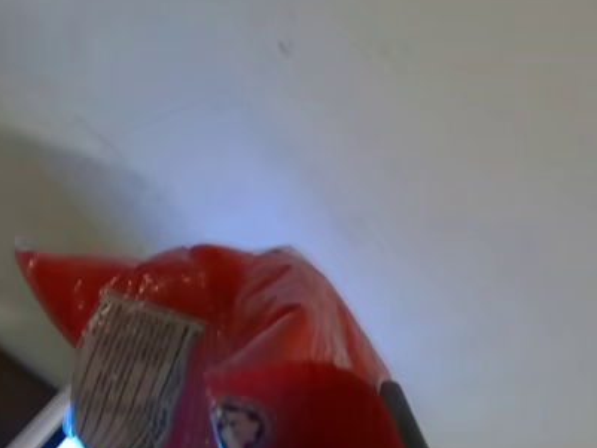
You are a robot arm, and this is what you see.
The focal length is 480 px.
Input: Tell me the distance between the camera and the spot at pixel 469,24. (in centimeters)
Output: 16.5
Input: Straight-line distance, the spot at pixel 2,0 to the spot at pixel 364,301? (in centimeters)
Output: 19.4
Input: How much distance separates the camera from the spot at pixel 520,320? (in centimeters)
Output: 21.3
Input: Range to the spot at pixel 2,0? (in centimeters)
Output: 19.5
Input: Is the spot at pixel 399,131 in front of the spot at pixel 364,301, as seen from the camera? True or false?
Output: True
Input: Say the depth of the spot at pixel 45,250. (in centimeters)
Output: 24.4
